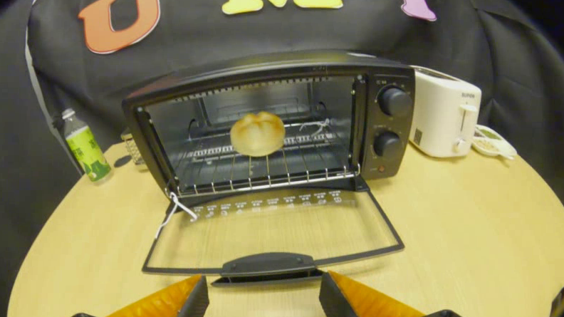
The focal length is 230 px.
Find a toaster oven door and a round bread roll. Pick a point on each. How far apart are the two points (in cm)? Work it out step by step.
Toaster oven door: pixel (273, 231), depth ≈ 27.0 cm
Round bread roll: pixel (257, 133), depth ≈ 26.3 cm
Gap in the image plane ≈ 13.2 cm
Depth gap = 27.0 - 26.3 = 0.7 cm
Distance = sqrt(gap in the image plane^2 + depth gap^2) = sqrt(13.2^2 + 0.7^2) = 13.2 cm
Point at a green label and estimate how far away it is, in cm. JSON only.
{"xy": [86, 145], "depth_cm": 36.9}
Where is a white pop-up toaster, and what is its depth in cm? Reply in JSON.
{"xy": [444, 113], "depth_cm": 26.6}
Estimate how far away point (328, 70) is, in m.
0.190
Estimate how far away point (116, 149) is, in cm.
59.1
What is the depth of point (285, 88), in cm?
39.6
